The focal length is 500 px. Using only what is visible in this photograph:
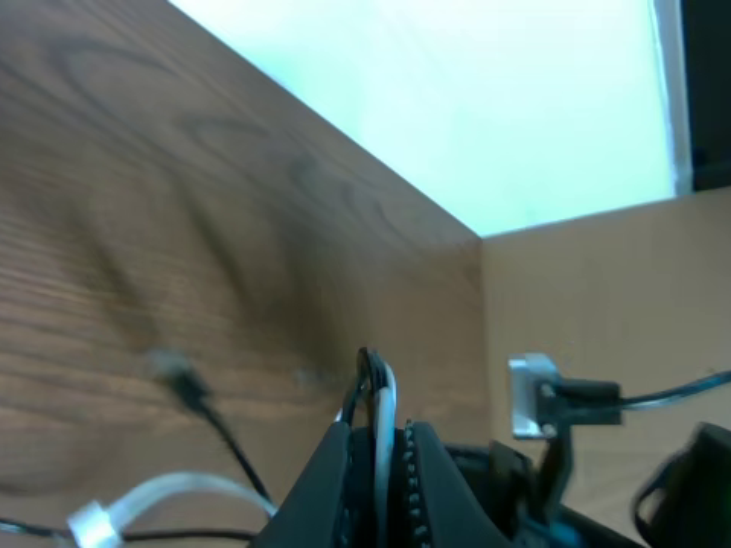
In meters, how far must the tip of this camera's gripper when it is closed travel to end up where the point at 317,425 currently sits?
0.436

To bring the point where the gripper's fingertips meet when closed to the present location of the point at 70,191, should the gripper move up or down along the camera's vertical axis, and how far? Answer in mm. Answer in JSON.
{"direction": "up", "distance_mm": 90}

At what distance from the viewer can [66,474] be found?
310mm

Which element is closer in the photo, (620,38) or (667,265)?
(620,38)

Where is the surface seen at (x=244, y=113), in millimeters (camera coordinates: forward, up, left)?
(488, 157, 118)

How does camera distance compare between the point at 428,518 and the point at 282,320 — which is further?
the point at 282,320

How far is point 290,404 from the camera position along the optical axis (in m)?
0.483

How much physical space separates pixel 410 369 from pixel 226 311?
0.331 metres

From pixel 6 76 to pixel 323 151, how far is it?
1.077 ft

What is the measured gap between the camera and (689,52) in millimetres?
598

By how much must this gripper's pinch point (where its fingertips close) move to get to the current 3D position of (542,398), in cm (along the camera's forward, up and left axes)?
(14.9, -2.8, -8.6)

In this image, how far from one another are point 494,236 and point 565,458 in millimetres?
789

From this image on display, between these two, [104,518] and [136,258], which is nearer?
[104,518]

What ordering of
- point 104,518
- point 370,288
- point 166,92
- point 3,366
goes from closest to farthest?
1. point 3,366
2. point 104,518
3. point 166,92
4. point 370,288

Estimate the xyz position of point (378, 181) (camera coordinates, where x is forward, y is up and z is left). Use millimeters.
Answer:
(693, 128, -19)

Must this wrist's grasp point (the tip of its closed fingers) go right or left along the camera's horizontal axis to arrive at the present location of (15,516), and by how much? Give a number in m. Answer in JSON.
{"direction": "left", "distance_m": 0.201}

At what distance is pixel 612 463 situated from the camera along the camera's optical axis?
2.584ft

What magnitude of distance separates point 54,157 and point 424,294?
1.752ft

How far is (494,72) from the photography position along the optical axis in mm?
529

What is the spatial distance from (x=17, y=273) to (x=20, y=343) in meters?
0.042

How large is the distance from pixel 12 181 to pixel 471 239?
781mm

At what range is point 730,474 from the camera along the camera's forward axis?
212 millimetres

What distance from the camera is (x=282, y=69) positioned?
515mm

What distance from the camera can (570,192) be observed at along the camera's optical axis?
814mm

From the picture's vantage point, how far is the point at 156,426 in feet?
1.194

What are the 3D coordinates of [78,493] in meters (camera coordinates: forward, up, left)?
(0.314, -0.138, 0.180)

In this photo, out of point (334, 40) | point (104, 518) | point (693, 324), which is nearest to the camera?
point (104, 518)
